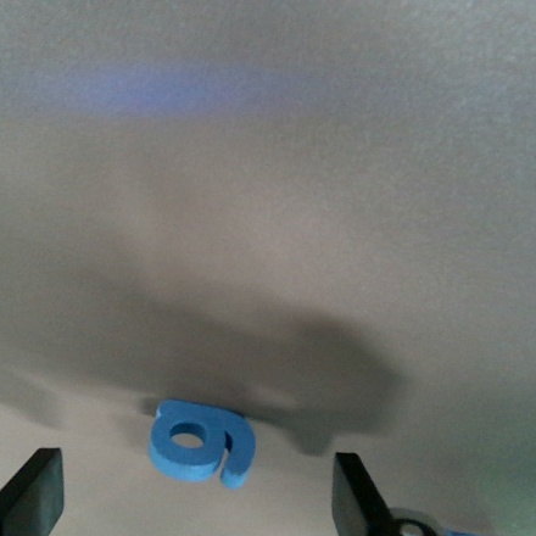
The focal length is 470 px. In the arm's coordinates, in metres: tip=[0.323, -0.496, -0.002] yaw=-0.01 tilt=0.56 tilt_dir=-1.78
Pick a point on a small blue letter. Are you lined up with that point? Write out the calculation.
Small blue letter: at (222, 431)
Where the gripper would land: (202, 454)
Offset right in the image ≈ 0.010 m
Offset up in the image ≈ 0.026 m
Image right, in the arm's axes = (cos(yaw), sin(yaw)) = (cos(-0.01), sin(-0.01)) = (1.000, -0.010)
Image up, in the arm's axes = (-sin(yaw), cos(yaw)) = (0.010, 1.000)
Move = offset right × image right + offset up × image up = 0.010 × (1.000, -0.010) + 0.026 × (0.010, 1.000) = (0.010, 0.026) m
New position = tip + move = (0.323, -0.496) + (0.010, 0.026) = (0.333, -0.470) m
Length of the move = √(0.010² + 0.026²) = 0.028 m
Lined up (within 0.02 m)? 0.028 ≥ 0.02, so no
